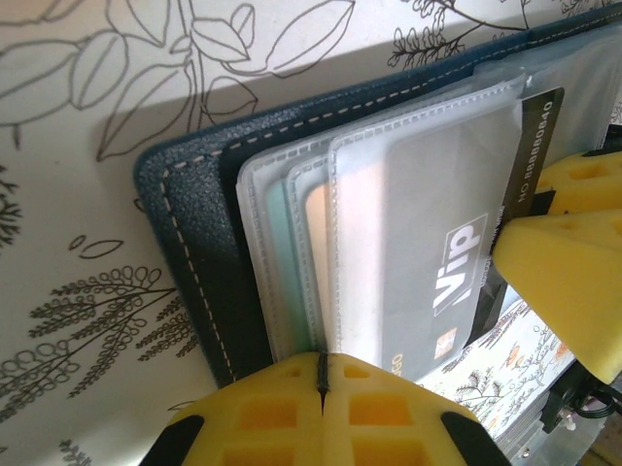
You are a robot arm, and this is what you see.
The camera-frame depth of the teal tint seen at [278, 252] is 6.9 cm.
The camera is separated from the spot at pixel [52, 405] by 6.5 cm.
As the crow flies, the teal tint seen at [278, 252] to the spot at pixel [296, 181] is 1.4 cm.
